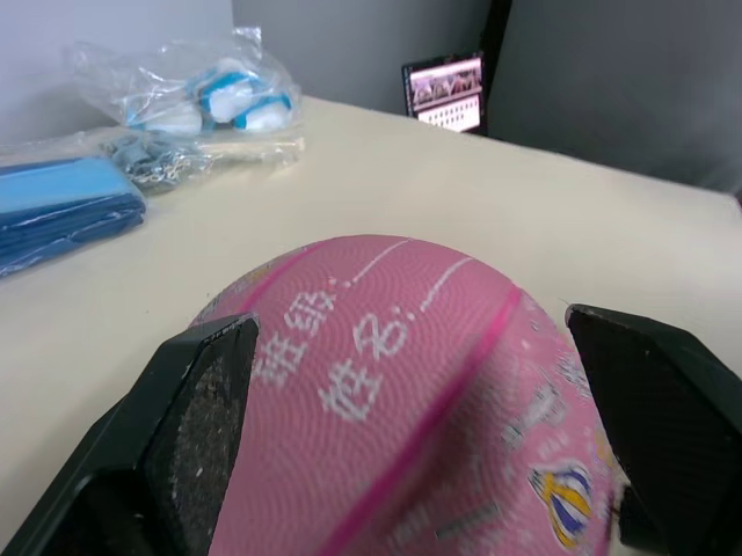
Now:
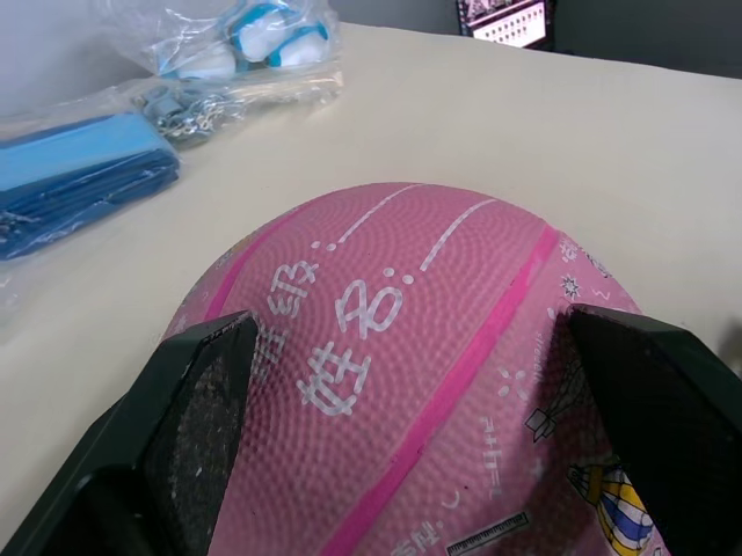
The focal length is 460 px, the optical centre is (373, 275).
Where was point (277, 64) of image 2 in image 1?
[242, 126]
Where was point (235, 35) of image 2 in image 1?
[206, 97]
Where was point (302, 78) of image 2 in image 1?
[266, 140]
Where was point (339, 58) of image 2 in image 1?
[301, 126]
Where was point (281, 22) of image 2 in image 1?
[249, 90]
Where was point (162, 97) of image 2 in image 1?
[132, 146]
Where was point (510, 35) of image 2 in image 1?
[450, 120]
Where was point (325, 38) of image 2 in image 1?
[288, 108]
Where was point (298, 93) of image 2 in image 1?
[263, 153]
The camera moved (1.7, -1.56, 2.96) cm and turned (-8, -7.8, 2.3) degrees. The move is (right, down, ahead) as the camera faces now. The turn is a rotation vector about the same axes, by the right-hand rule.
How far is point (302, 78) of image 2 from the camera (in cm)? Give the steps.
Match in image 1: (266, 140)
Lens distortion: small
With the camera's turn undone = (266, 140) rotated by (8, 7.8, -2.3) degrees = (320, 74)
Disparity in x = 320 − 302 = 18 px
Pixels from centre = 320 − 373 = -53 px
Depth = (focal length × move right − pixels from centre × move ahead) / disparity = (460 × 1.7 − (-53) × 2.96) / 18 = (782 − (-156.88)) / 18 = 938.88 / 18 = 52.2 cm
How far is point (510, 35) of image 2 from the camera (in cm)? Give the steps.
Match in image 1: (450, 120)
Lens distortion: small
With the camera's turn undone = (450, 120) rotated by (8, 7.8, -2.3) degrees = (515, 33)
Disparity in x = 515 − 510 = 5 px, too small to triangulate
Depth by eye ≈ 103.0 cm
